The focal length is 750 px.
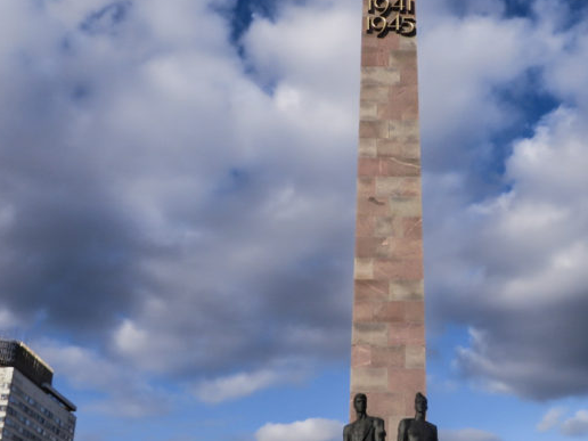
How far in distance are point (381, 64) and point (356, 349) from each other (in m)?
8.67

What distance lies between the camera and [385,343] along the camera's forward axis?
19.4m

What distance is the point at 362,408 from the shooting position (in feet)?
45.9

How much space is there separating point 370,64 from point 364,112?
5.48ft

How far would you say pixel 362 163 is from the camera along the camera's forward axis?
70.2 feet

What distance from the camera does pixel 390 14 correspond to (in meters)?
23.5

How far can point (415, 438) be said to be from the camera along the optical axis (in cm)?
1331

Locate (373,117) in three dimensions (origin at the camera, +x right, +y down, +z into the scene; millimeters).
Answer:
(2369, -2952, 21910)

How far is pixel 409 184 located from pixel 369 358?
506cm

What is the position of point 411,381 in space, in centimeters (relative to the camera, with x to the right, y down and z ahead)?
(309, 416, 1893)

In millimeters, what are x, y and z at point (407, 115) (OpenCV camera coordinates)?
(3348, -3024, 21779)

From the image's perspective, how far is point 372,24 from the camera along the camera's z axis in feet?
76.7

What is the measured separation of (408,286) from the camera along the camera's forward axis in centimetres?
1984

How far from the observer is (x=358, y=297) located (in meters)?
20.0

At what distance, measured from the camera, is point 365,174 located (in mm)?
21202

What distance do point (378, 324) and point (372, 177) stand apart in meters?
4.24

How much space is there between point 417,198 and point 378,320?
143 inches
